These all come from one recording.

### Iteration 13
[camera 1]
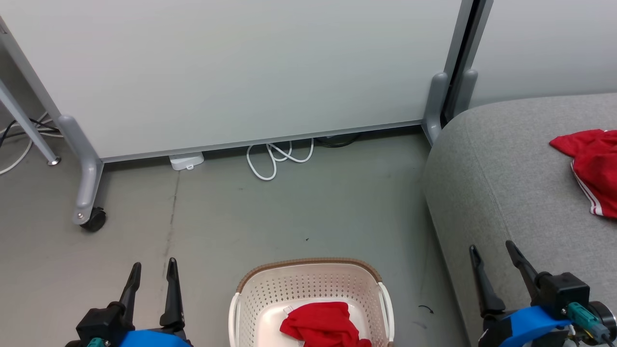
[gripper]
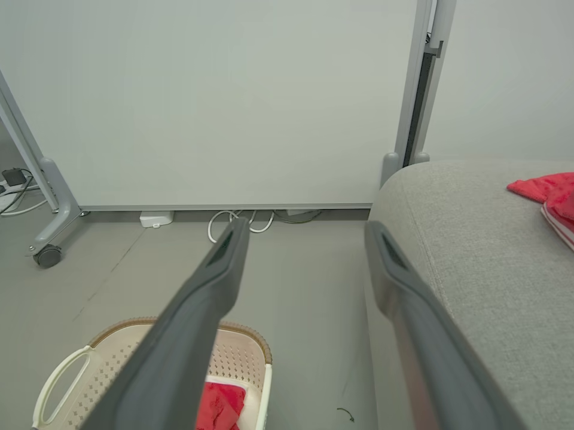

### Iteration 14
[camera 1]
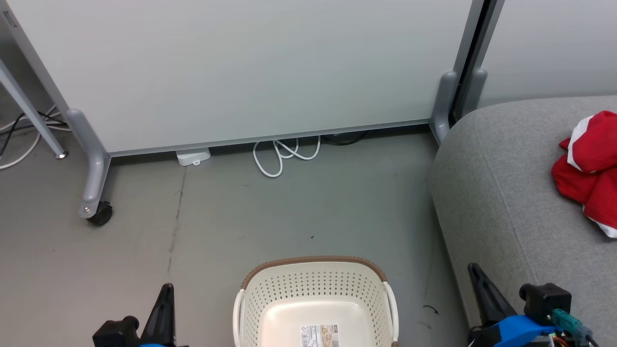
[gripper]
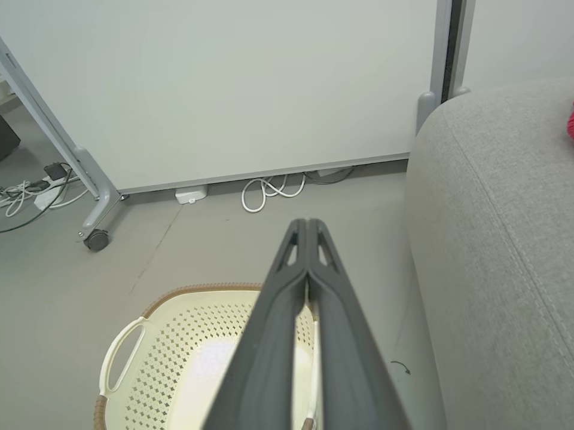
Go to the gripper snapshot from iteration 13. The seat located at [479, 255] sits 28.7 cm from the camera.
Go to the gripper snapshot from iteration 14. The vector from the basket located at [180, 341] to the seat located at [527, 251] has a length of 53.9 cm.
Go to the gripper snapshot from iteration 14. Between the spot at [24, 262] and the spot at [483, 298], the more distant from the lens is the spot at [24, 262].
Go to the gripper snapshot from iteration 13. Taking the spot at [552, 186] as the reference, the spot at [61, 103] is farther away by 40.8 cm.
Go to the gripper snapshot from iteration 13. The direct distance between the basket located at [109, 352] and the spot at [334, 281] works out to 47.6 cm.
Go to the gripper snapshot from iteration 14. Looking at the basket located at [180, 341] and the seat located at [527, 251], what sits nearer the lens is the seat.
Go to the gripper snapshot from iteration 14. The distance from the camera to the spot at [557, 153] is 25.0 cm.
